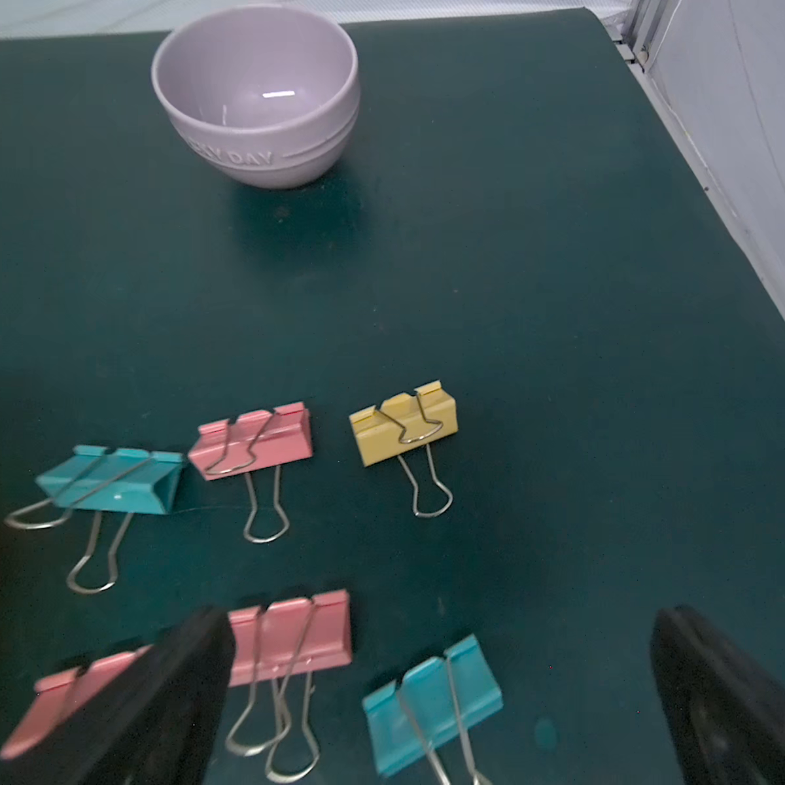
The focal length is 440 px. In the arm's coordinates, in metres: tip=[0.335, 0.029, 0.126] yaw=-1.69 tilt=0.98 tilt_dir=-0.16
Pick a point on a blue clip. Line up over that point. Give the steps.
Blue clip: pixel (422, 691)
Where the gripper would land: (418, 643)
Gap right in the image ≈ 0.002 m
Gap up in the image ≈ -0.016 m
Image right, in the arm's axes = (cos(yaw), sin(yaw)) = (cos(-1.69), sin(-1.69)) = (-0.119, -0.993)
Image up, in the arm's axes = (-sin(yaw), cos(yaw)) = (0.993, -0.119)
Move = gap right · image right + gap up · image up = 0.002 · (-0.119, -0.993) + (-0.016) · (0.993, -0.119) = (-0.016, 0.000) m
Goal = tip + move = (0.335, 0.029) + (-0.016, 0.000) = (0.319, 0.029) m
Length of the move = √((-0.016)² + 0.000²) = 0.016 m
Already lined up (within 0.02 m)? 0.016 < 0.02, so yes
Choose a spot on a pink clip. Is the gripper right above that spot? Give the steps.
Pink clip: pixel (265, 439)
Where the gripper would land: (418, 643)
Gap right in the image ≈ -0.077 m
Gap up in the image ≈ 0.080 m
Image right, in the arm's axes = (cos(yaw), sin(yaw)) = (cos(-1.69), sin(-1.69)) = (-0.119, -0.993)
Image up, in the arm's axes = (-sin(yaw), cos(yaw)) = (0.993, -0.119)
Move = gap right · image right + gap up · image up = -0.077 · (-0.119, -0.993) + 0.080 · (0.993, -0.119) = (0.089, 0.067) m
Goal = tip + move = (0.335, 0.029) + (0.089, 0.067) = (0.424, 0.096) m
Length of the move = √(0.089² + 0.067²) = 0.111 m
Lined up (within 0.02 m)? 0.111 ≥ 0.02, so no
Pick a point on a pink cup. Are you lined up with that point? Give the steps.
Pink cup: pixel (257, 72)
Where the gripper would land: (418, 643)
Gap right in the image ≈ -0.120 m
Gap up in the image ≈ 0.315 m
Image right, in the arm's axes = (cos(yaw), sin(yaw)) = (cos(-1.69), sin(-1.69)) = (-0.119, -0.993)
Image up, in the arm's axes = (-sin(yaw), cos(yaw)) = (0.993, -0.119)
Move = gap right · image right + gap up · image up = -0.120 · (-0.119, -0.993) + 0.315 · (0.993, -0.119) = (0.327, 0.082) m
Goal = tip + move = (0.335, 0.029) + (0.327, 0.082) = (0.662, 0.111) m
Length of the move = √(0.327² + 0.082²) = 0.337 m
Lined up (within 0.02 m)? 0.337 ≥ 0.02, so no
